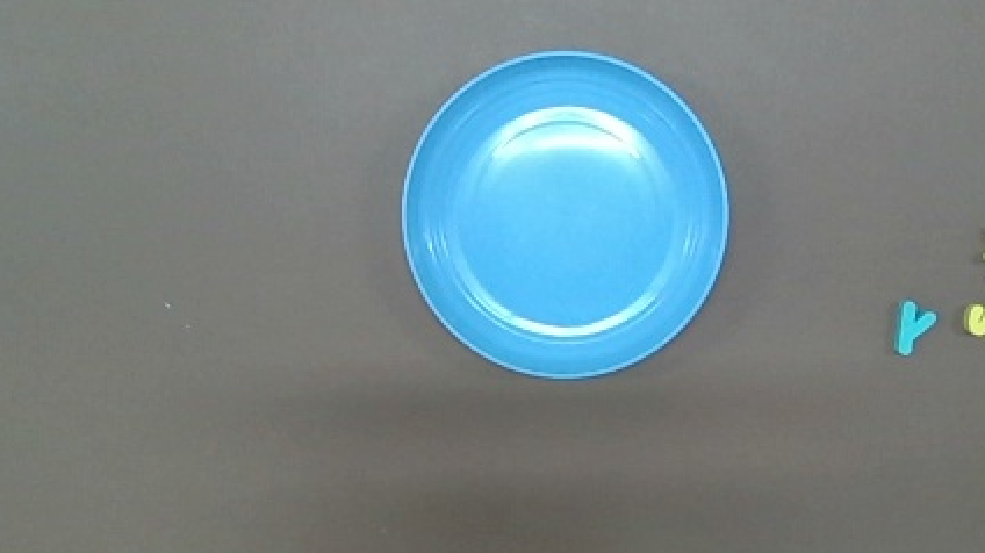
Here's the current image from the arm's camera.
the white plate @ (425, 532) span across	no white plate in this image
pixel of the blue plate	(565, 214)
